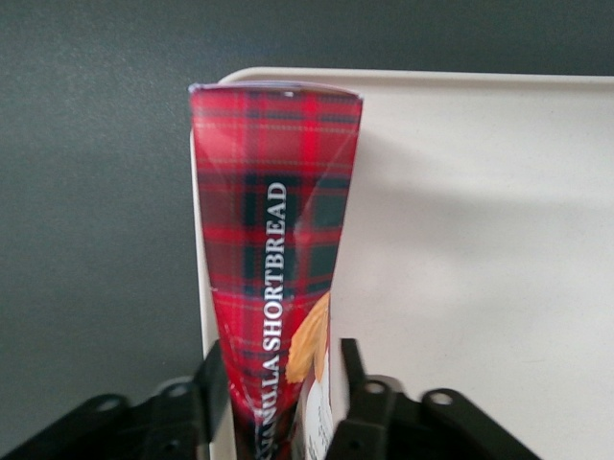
Give me the depth of the off-white tray at pixel (x=480, y=239).
about 8.0 inches
From this vantage point, how far off is the red cookie box at pixel (x=273, y=239)?
about 3.3 inches
Camera-to-surface at (x=458, y=134) range?
about 7.5 inches
Does the camera see the surface at (x=298, y=290) from a shorter distance than the surface at (x=163, y=272)?
yes
Distance to the surface at (x=125, y=141) exceeds distance to the surface at (x=259, y=405) by how much?
about 3.5 inches
